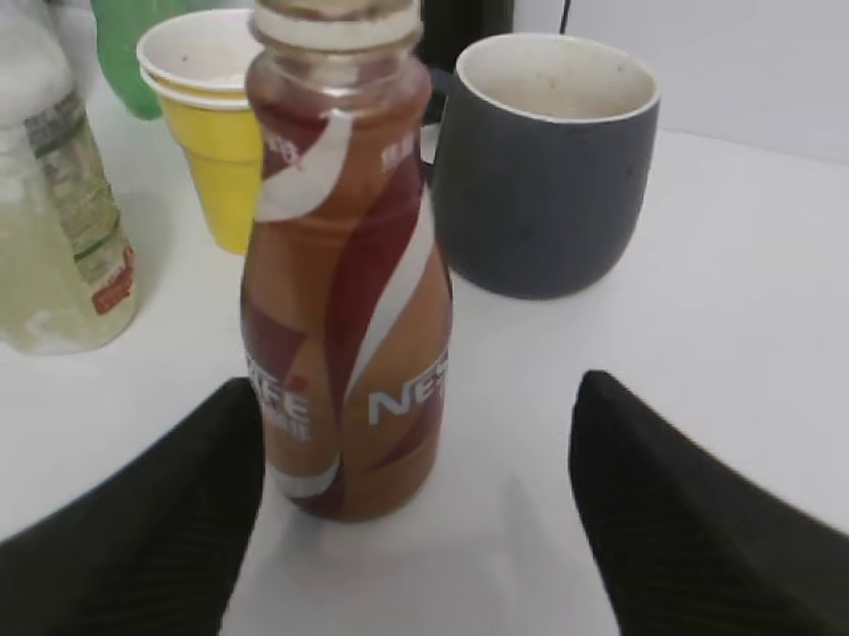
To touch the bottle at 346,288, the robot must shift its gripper 0.015 meters left, 0.017 meters up and 0.028 meters forward.
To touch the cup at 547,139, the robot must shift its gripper 0.046 meters right, 0.029 meters up and 0.125 meters forward.
